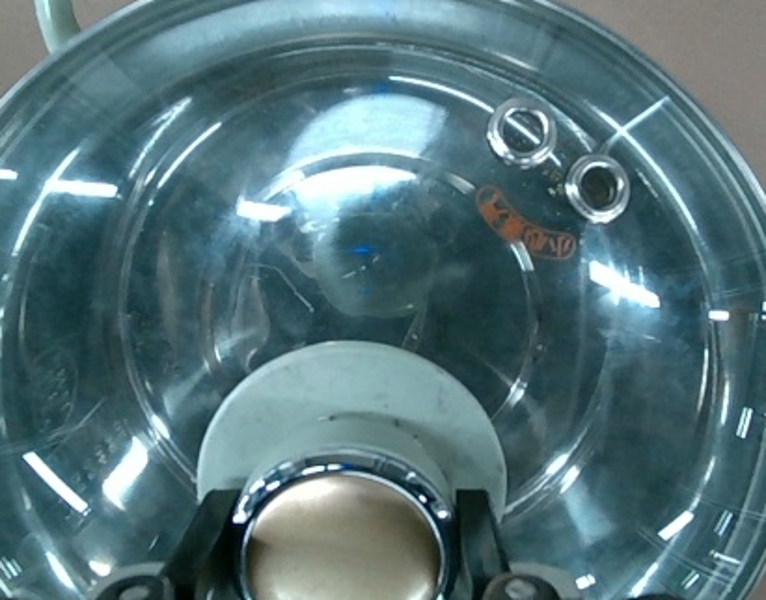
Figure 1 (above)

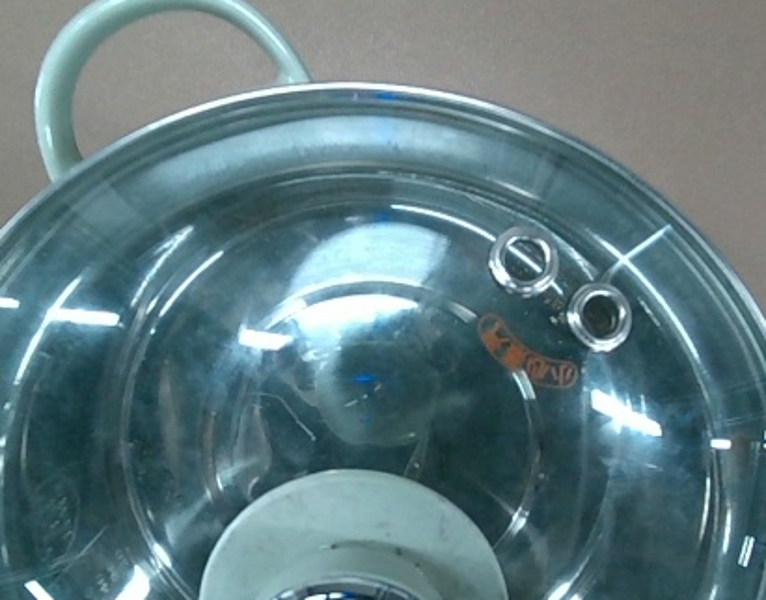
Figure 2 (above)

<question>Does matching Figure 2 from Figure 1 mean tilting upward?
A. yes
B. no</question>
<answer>A</answer>
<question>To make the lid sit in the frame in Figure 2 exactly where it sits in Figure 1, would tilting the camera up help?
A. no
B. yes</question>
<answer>A</answer>
